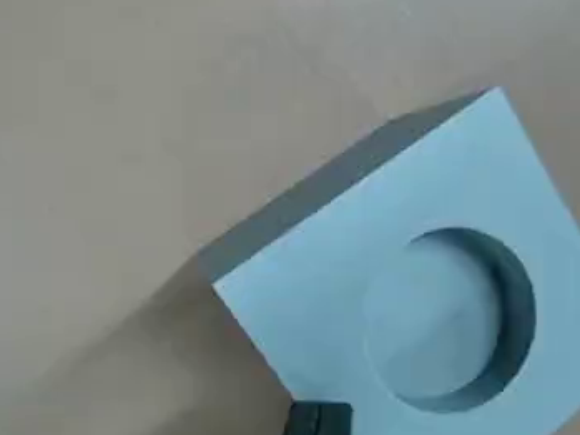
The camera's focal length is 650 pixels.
distance from camera to pixel 137,131, in meters? Digits only. 0.229
Please estimate how far pixel 143,344 lies from pixel 103,284. (Unit: meters) Digits only. 0.025
If I drew a straight line from pixel 100,331 to pixel 263,391, how long would it be, in meters? Digits only. 0.062
Depth reading at pixel 143,344, in meters? Digits only. 0.233
Straight-line distance, pixel 137,131 to pixel 454,394, in meters? Digits only. 0.137
Work out how far pixel 100,331 is from the camera's viewpoint. (Unit: meters) Digits only. 0.230
Where along the depth axis is pixel 467,5, counting from the camera, in meters? Digits only. 0.248
Between pixel 103,284 and pixel 454,394, what's closest to the camera? pixel 454,394
